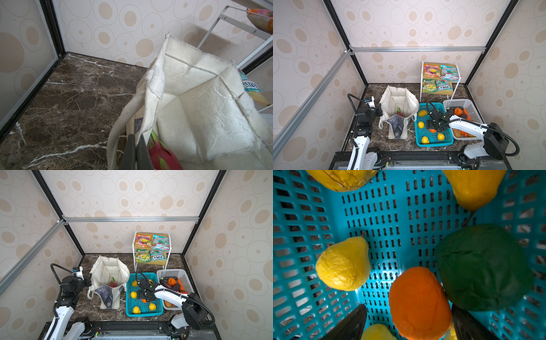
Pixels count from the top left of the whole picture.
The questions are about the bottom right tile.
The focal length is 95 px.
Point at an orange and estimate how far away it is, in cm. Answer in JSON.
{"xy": [419, 302], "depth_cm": 7.9}
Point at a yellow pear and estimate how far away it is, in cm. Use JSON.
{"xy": [344, 264], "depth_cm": 9.8}
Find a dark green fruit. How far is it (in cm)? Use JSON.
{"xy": [483, 267], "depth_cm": 5.7}
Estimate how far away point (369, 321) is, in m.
0.171
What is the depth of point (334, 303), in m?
0.138
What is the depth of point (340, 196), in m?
0.128
